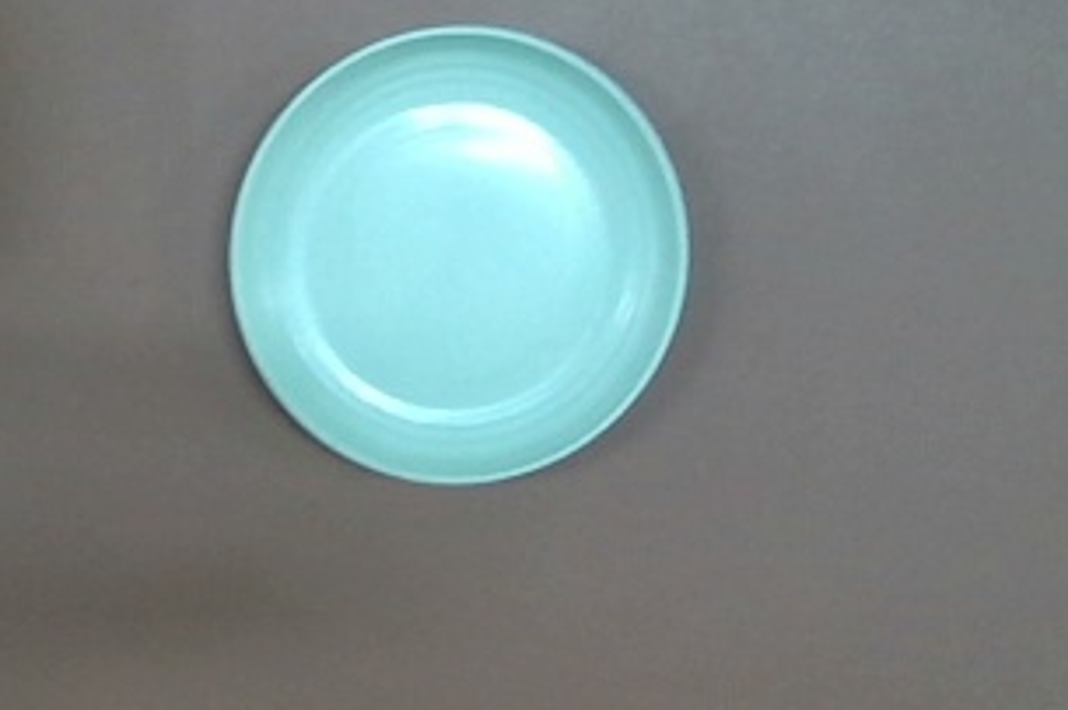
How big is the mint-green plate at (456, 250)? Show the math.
Real span ≈ 19.9 cm
Edge pixels: (232, 255), (688, 255)
Span in pixels = 688 - 232 = 456 px
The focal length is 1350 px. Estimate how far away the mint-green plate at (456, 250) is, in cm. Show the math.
Depth = focal length · real span / span in pixels = 1350 · 19.9 / 456 = 58.9 cm
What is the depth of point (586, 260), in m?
0.602
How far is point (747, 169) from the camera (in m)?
0.597
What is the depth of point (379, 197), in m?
0.600
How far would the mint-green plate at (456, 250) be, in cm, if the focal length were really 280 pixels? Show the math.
Depth = focal length · real span / span in pixels = 280 · 19.9 / 456 = 12.2 cm
